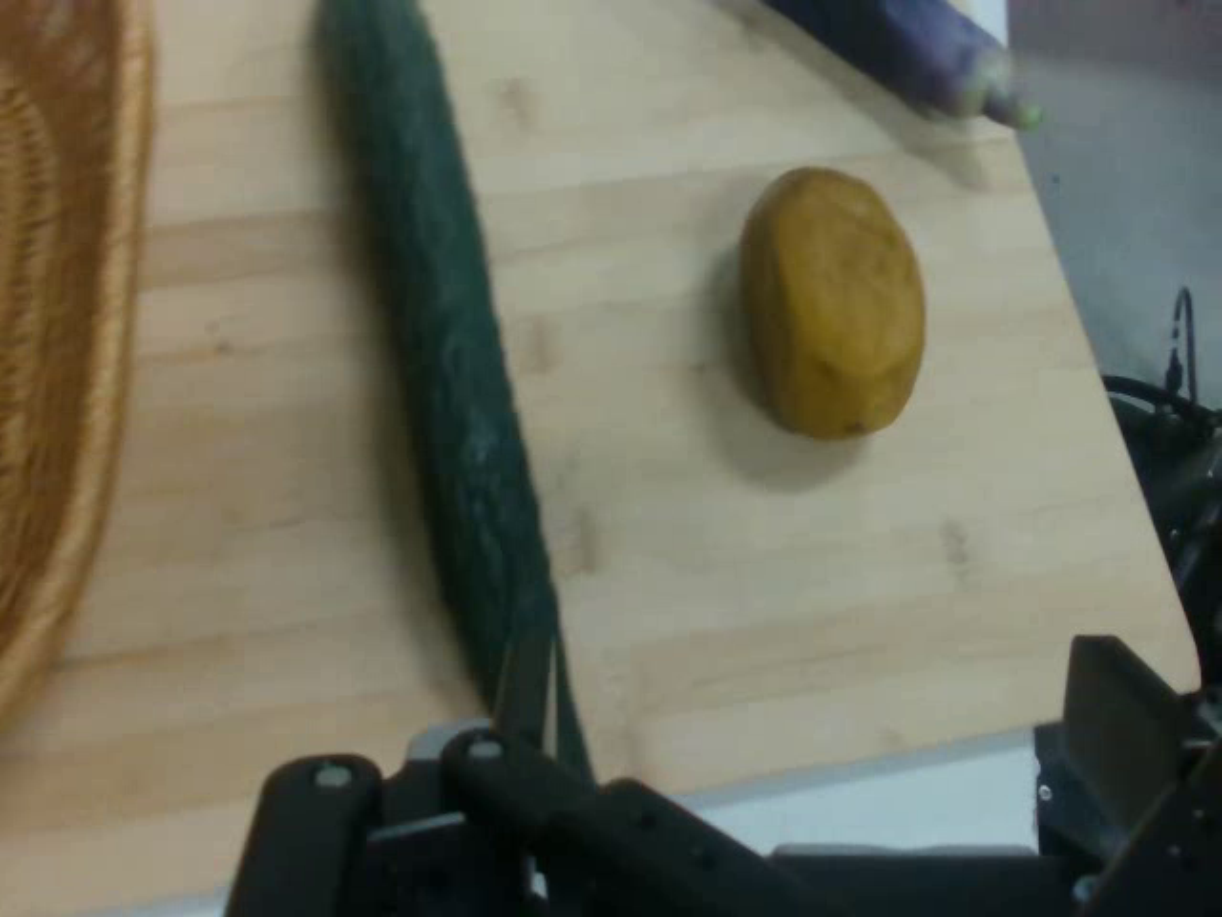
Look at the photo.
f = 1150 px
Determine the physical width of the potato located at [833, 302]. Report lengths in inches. 2.4
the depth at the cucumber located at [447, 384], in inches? 13.9
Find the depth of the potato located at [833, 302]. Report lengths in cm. 36.3
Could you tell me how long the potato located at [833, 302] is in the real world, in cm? 9.0
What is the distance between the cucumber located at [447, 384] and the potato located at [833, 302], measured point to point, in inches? 4.8
